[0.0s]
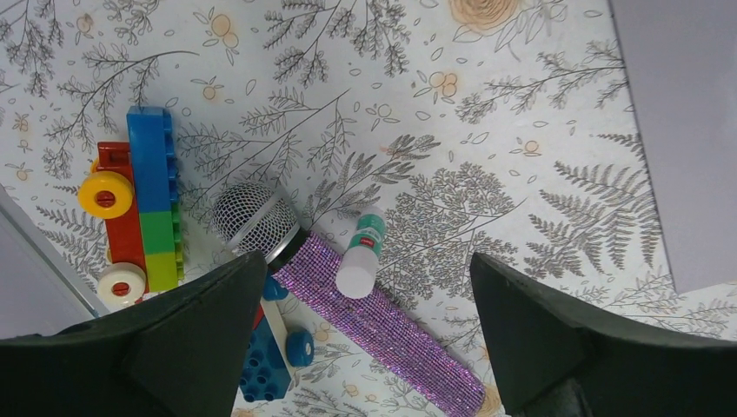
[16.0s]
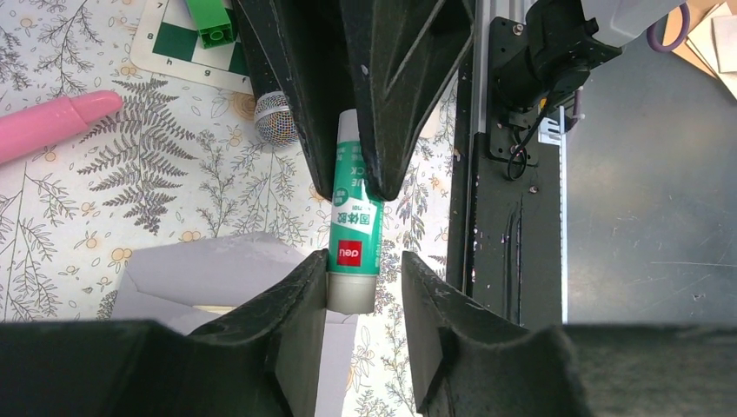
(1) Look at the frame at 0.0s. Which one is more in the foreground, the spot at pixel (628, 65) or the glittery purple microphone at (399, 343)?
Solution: Looking at the spot at pixel (628, 65) and the glittery purple microphone at (399, 343), what sits nearer the lens is the spot at pixel (628, 65).
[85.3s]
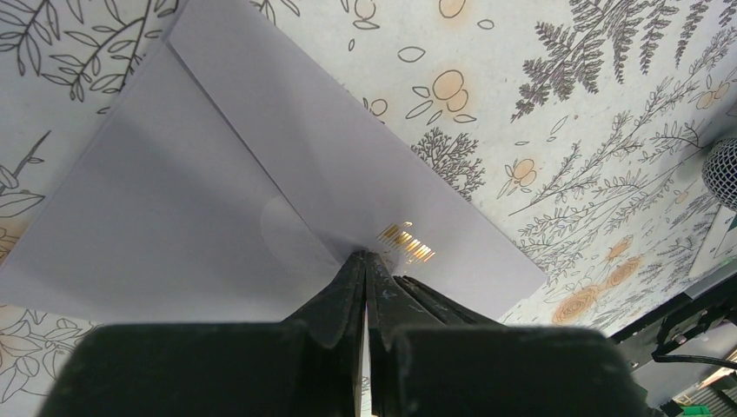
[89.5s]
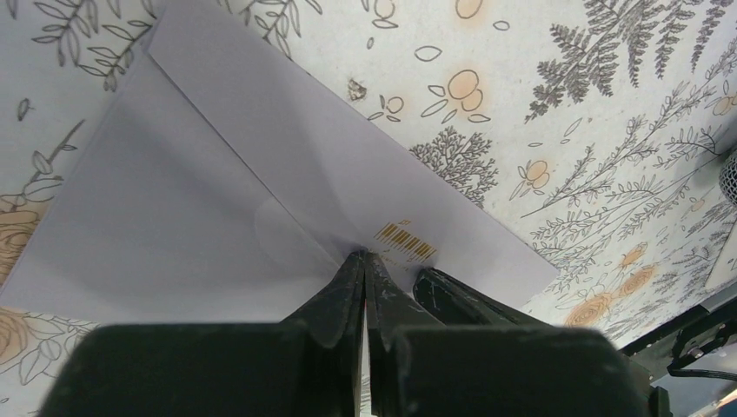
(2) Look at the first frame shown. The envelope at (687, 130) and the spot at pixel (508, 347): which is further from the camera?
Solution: Of the pair the envelope at (687, 130) and the spot at pixel (508, 347), the one farther out is the envelope at (687, 130).
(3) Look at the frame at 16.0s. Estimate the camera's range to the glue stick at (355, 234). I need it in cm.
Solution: The glue stick at (355, 234) has a depth from the camera of 13.0 cm.
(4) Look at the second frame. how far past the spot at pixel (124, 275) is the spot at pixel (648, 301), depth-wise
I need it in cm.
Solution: The spot at pixel (648, 301) sits deeper in the scene than the spot at pixel (124, 275), by 14.6 cm.
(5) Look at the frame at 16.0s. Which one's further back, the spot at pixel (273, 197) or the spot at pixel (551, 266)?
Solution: Ranking the spot at pixel (273, 197) and the spot at pixel (551, 266) by depth, the farther comes out as the spot at pixel (551, 266).
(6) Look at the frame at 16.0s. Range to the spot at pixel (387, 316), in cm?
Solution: The spot at pixel (387, 316) appears at a camera distance of 39.0 cm.
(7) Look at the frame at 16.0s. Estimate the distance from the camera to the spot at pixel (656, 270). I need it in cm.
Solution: The spot at pixel (656, 270) lies at roughly 49.4 cm from the camera.
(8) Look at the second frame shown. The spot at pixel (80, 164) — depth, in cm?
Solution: The estimated depth of the spot at pixel (80, 164) from the camera is 34.2 cm.
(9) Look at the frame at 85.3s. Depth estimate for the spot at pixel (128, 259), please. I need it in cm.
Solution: Along the camera's viewing axis, the spot at pixel (128, 259) is 11.4 cm out.
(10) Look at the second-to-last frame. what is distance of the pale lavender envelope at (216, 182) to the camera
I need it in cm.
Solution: The range from the camera to the pale lavender envelope at (216, 182) is 11.0 cm.
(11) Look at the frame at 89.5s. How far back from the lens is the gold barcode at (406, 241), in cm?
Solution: The estimated depth of the gold barcode at (406, 241) from the camera is 15.5 cm.
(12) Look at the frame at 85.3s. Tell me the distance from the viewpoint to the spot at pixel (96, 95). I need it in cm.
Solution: The scene depth at the spot at pixel (96, 95) is 8.6 cm.
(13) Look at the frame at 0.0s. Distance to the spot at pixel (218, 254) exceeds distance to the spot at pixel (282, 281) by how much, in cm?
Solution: The spot at pixel (218, 254) is more remote from the camera than the spot at pixel (282, 281) by 4.9 cm.
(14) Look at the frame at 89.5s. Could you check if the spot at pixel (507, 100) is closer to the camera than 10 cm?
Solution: No
